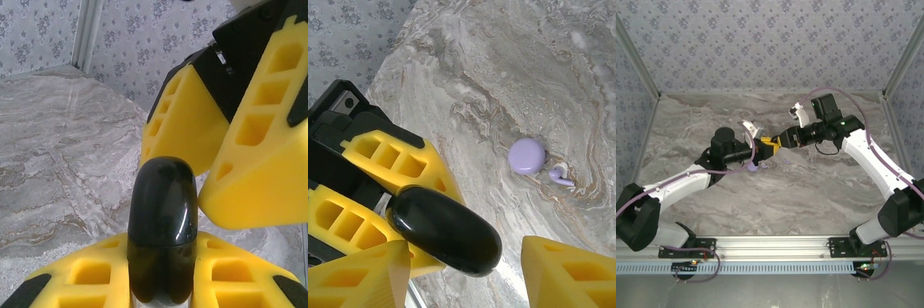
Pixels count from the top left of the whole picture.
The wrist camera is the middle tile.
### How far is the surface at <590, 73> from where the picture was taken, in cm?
31.8 centimeters or so.

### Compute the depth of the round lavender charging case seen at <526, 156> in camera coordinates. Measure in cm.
Close to 32.5 centimeters.

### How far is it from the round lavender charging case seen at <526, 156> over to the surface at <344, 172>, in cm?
My estimate is 23.7 centimeters.

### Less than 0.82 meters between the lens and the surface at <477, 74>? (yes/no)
Yes.

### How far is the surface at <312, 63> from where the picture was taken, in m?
0.596 meters from the camera.

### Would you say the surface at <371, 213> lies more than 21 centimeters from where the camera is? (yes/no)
No.

